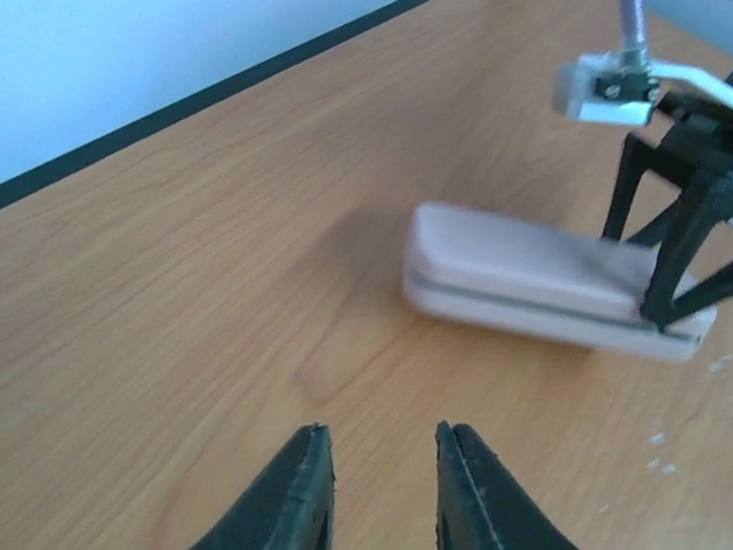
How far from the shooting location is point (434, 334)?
1.062 feet

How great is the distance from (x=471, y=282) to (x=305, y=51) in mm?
317

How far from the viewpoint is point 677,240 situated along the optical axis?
24.7cm

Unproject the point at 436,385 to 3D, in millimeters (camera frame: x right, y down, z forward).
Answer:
(38, 61, 304)

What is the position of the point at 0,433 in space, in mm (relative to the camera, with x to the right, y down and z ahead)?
(-161, 70, 246)

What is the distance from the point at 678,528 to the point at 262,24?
44.9 centimetres

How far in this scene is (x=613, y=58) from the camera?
0.800 feet

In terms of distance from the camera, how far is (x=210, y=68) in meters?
0.43

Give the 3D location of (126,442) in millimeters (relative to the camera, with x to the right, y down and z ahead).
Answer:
(-109, 76, 254)

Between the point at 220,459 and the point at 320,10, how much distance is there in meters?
0.40

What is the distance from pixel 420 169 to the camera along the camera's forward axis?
40.7 cm

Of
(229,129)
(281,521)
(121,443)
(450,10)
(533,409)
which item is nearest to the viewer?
(281,521)

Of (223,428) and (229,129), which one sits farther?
(229,129)

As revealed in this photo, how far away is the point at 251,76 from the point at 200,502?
1.112ft

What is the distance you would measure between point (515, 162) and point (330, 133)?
0.490 ft

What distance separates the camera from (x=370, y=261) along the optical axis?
346 millimetres

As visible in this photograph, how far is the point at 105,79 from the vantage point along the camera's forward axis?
35.9 centimetres

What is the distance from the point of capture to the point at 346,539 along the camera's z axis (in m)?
0.25

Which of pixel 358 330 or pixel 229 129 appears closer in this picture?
pixel 358 330

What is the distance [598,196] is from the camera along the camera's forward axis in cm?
43.4

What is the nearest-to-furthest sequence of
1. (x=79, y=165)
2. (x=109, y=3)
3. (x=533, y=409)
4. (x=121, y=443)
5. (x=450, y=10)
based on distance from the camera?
(x=121, y=443), (x=533, y=409), (x=109, y=3), (x=79, y=165), (x=450, y=10)

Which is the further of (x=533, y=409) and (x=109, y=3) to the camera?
(x=109, y=3)

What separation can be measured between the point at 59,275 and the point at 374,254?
0.584ft
